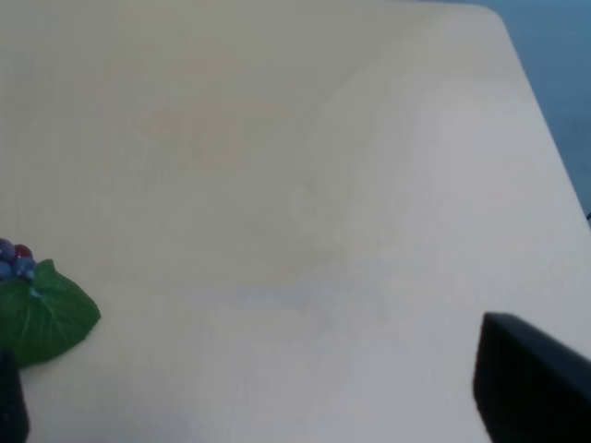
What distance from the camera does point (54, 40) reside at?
0.54m

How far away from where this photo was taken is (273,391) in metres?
0.37

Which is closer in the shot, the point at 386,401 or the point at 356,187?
the point at 386,401

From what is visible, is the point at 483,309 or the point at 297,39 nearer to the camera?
the point at 483,309

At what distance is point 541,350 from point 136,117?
44.7 cm

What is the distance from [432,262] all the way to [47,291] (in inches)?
10.60

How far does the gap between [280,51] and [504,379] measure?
1.607 ft

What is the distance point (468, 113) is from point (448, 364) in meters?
0.25

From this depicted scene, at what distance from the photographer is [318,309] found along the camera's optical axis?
40.2cm

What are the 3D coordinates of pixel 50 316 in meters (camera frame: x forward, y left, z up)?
(0.356, 0.156, -0.051)

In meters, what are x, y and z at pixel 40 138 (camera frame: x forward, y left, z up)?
(0.471, 0.214, 0.078)

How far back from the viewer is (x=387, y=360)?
38.5cm

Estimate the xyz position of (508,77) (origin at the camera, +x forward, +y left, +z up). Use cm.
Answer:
(55.5, -20.1, 15.1)

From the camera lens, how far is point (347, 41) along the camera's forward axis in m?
0.57

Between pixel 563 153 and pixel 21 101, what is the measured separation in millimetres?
729

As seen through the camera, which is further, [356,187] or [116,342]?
[356,187]

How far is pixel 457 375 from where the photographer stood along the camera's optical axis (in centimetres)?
38.3

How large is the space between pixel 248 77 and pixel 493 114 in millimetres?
228

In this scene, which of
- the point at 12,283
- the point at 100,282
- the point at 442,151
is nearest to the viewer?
the point at 12,283

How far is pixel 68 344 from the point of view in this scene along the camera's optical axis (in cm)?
36.7

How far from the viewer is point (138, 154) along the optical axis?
46.9 cm

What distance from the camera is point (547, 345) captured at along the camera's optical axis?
4.13 inches

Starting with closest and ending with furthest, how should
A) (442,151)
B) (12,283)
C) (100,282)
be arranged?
1. (12,283)
2. (100,282)
3. (442,151)
